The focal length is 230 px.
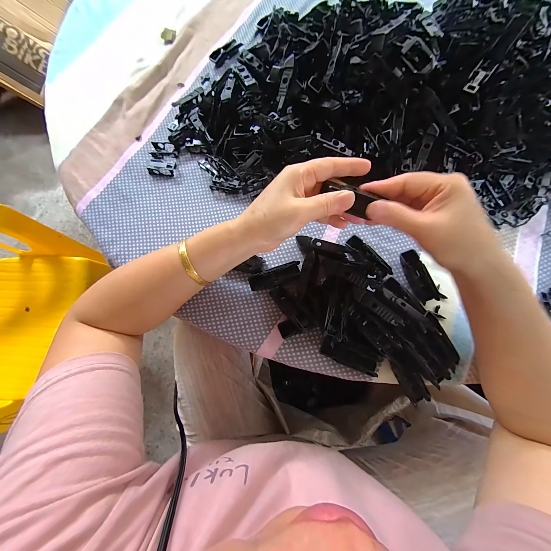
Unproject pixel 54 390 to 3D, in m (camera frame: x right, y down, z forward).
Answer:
(-0.180, 0.094, 0.191)

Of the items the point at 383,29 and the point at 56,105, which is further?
the point at 56,105

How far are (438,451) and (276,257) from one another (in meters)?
0.368

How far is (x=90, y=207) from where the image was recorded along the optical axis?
33.1cm

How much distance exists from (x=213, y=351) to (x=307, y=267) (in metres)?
0.220

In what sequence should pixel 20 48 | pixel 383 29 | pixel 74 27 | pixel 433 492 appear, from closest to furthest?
1. pixel 383 29
2. pixel 433 492
3. pixel 74 27
4. pixel 20 48

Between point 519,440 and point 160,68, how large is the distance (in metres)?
0.676

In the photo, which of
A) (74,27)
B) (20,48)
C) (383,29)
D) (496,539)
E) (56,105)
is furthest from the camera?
(20,48)

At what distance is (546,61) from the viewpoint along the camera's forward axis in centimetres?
26.8

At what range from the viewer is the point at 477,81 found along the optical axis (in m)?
0.279

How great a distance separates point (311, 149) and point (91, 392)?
13.70 inches

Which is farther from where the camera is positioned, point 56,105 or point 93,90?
point 93,90

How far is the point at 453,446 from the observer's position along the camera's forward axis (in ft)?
1.087

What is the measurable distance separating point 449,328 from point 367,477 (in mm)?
204

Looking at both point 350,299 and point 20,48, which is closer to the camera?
point 350,299

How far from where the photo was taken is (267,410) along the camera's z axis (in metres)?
0.447

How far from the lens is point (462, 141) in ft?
0.969

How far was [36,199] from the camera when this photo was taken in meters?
1.331

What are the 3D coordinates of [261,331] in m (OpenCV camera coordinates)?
(-0.016, 0.067, 0.279)

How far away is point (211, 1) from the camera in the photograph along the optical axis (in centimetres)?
44.7

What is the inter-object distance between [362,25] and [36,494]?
1.767 feet

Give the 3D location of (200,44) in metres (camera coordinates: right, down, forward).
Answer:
(-0.132, -0.406, 0.411)

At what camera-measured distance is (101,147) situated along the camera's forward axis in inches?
13.92
